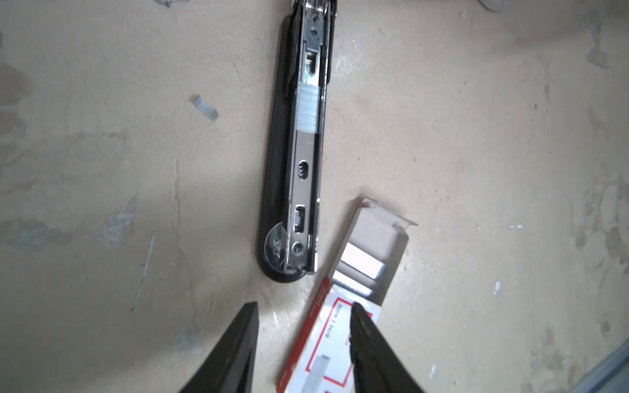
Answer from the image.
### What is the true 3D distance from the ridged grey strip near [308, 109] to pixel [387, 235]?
About 9.5 centimetres.

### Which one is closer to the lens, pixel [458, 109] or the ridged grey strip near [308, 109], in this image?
Looks like the ridged grey strip near [308, 109].

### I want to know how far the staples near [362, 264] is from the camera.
Estimated at 14.1 centimetres.

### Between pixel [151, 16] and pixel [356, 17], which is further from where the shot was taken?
I'd go with pixel [356, 17].

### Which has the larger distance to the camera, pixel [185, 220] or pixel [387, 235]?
Pixel [387, 235].

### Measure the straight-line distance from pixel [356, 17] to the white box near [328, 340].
The distance is about 20.1 centimetres.

